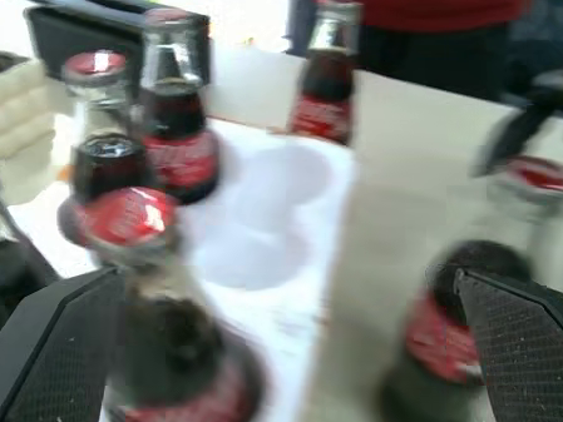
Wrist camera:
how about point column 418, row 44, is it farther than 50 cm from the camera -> yes
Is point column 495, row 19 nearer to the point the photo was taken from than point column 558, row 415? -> no
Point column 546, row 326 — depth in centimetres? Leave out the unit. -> 7.7
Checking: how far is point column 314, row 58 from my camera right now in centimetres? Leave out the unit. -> 39.7
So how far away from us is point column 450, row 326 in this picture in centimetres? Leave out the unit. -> 23.7
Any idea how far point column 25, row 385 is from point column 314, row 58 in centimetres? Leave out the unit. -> 37.1
